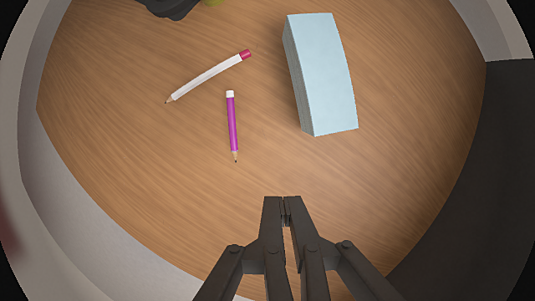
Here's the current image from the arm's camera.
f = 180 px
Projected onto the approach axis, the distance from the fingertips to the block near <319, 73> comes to 4.8 centimeters.
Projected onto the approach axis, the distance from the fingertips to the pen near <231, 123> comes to 9.7 centimeters.
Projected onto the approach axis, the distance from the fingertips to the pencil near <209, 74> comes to 9.6 centimeters.
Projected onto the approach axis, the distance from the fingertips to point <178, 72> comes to 10.6 centimeters.
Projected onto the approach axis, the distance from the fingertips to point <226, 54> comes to 10.7 centimeters.
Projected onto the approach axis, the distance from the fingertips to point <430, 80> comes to 10.9 centimeters.
